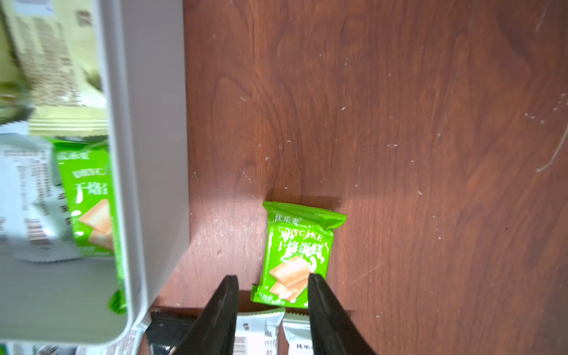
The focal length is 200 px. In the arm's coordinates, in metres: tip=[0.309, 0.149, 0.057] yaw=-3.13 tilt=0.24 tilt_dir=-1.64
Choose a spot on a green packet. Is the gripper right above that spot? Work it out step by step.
Green packet: at (295, 255)
Spot straight below the gripper: (277, 248)
Error right in the image ≈ 0.013 m
Error up in the image ≈ -0.006 m
Image right, in the arm's axes = (cos(yaw), sin(yaw)) = (cos(-3.13), sin(-3.13)) = (-1.000, -0.012)
Image up, in the arm's axes = (-sin(yaw), cos(yaw)) = (0.012, -1.000)
Move = error right * image right + error up * image up = 0.013 * (-1.000, -0.012) + (-0.006) * (0.012, -1.000) = (-0.013, 0.006) m
New position = tip + move = (0.309, 0.149) + (-0.013, 0.006) = (0.296, 0.155) m
Distance to move = sqrt((-0.013)^2 + 0.006^2) = 0.014 m
Lined up (within 0.02 m)? 0.014 < 0.02, so yes
